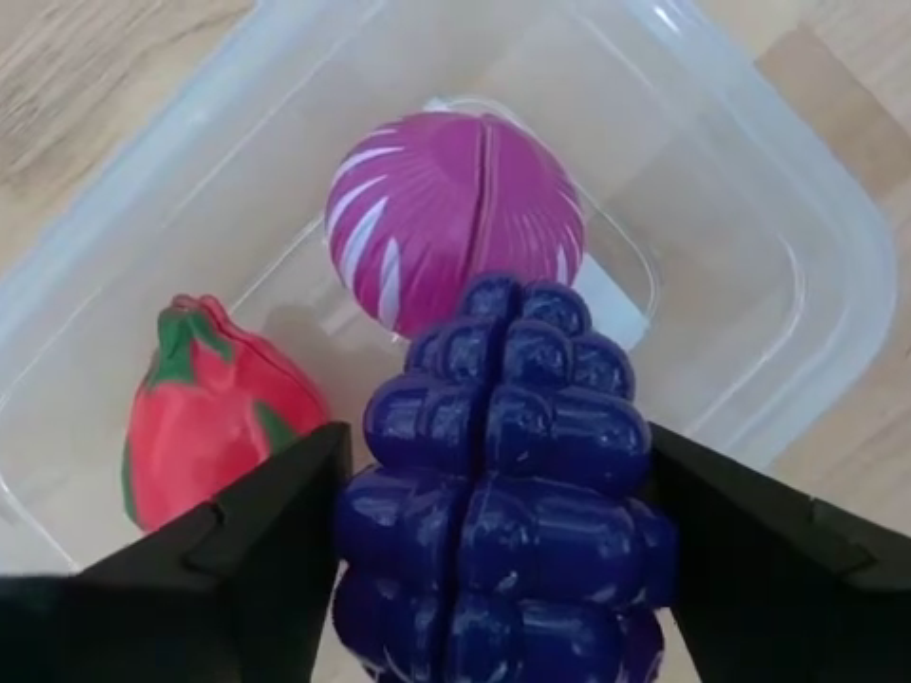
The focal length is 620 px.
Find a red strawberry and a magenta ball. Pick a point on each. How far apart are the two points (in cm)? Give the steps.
Red strawberry: pixel (215, 406), depth ≈ 12.3 cm
Magenta ball: pixel (452, 205), depth ≈ 11.1 cm
Offset in the image plane ≈ 6.0 cm
Depth offset = 12.3 - 11.1 = 1.2 cm
Total distance = √(offset in the image plane² + depth offset²) = √(6.0² + 1.2²) = 6.1 cm
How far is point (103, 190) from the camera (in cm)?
16.4
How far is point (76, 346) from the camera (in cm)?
16.7
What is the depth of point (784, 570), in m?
0.065
